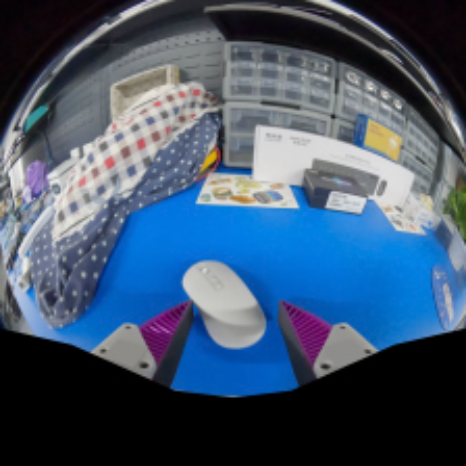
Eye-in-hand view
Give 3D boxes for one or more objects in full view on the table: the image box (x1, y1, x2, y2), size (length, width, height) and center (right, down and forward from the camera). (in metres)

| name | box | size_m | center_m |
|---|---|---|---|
| white computer mouse | [183, 260, 266, 350] | [0.113, 0.057, 0.033] | [-0.014, 0.076, 0.189] |

